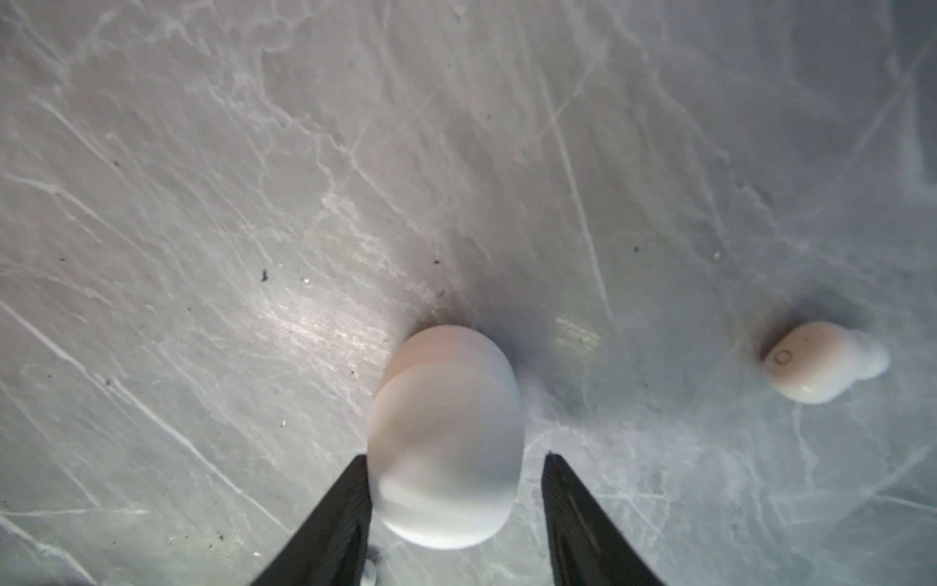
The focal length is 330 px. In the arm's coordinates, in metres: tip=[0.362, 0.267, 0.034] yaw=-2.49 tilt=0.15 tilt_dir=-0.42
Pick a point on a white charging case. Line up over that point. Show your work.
White charging case: at (445, 441)
Going straight down, the gripper lands at: (454, 470)
Offset right in the picture ≈ -0.002 m
Offset up in the picture ≈ 0.020 m
Picture right, in the arm's axes = (cos(yaw), sin(yaw)) = (cos(-2.49), sin(-2.49)) = (-0.795, -0.606)
Picture up, in the arm's axes = (-sin(yaw), cos(yaw)) = (0.606, -0.795)
Move = offset right * picture right + offset up * picture up = -0.002 * (-0.795, -0.606) + 0.020 * (0.606, -0.795) = (0.014, -0.015) m
Target = tip + move = (0.362, 0.267) + (0.014, -0.015) = (0.376, 0.252) m
Length of the move = sqrt(0.014^2 + (-0.015)^2) = 0.021 m
Lined up already (within 0.02 m)? 0.021 >= 0.02, so no
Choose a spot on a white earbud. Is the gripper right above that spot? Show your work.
White earbud: at (821, 363)
Going straight down, the gripper lands at: (454, 470)
Offset right in the picture ≈ 0.094 m
Offset up in the picture ≈ 0.033 m
Picture right, in the arm's axes = (cos(yaw), sin(yaw)) = (cos(-2.49), sin(-2.49)) = (-0.795, -0.606)
Picture up, in the arm's axes = (-sin(yaw), cos(yaw)) = (0.606, -0.795)
Move = offset right * picture right + offset up * picture up = 0.094 * (-0.795, -0.606) + 0.033 * (0.606, -0.795) = (-0.055, -0.083) m
Target = tip + move = (0.362, 0.267) + (-0.055, -0.083) = (0.307, 0.184) m
Length of the move = sqrt((-0.055)^2 + (-0.083)^2) = 0.100 m
Lined up (within 0.02 m)? 0.100 >= 0.02, so no
